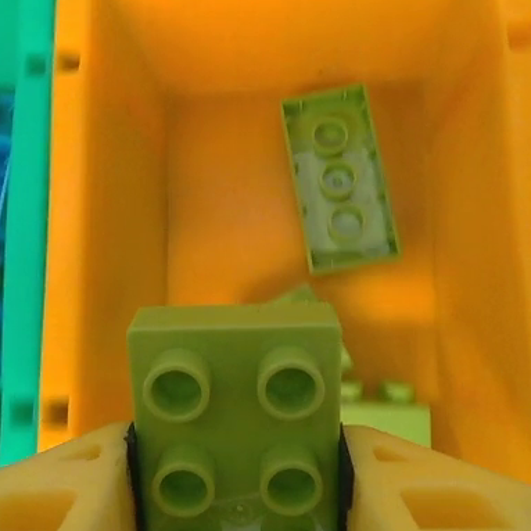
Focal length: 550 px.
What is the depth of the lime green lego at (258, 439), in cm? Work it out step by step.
Real span ≈ 3.1 cm
Edges: (136, 448), (342, 434)
Apparent span = √((342 − 136)² + (448 − 434)²) = 206 px
Distance = focal length × real span ÷ apparent span = 550 × 3.1 ÷ 206 = 8.3 cm
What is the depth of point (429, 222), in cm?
19.5
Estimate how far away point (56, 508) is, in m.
0.07
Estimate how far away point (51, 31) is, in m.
0.14
